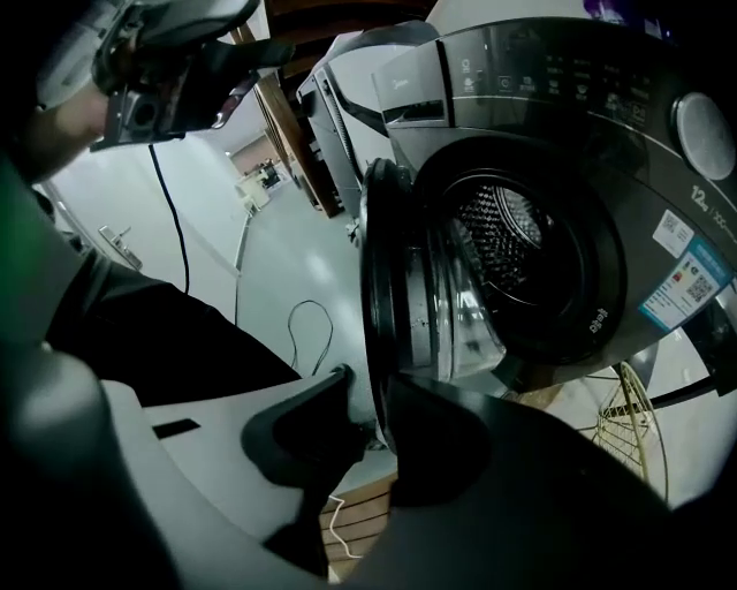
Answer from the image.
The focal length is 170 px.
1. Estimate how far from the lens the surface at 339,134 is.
Roughly 59.2cm.
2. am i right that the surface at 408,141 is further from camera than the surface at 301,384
Yep.
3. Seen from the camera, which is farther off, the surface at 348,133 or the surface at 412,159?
The surface at 348,133.
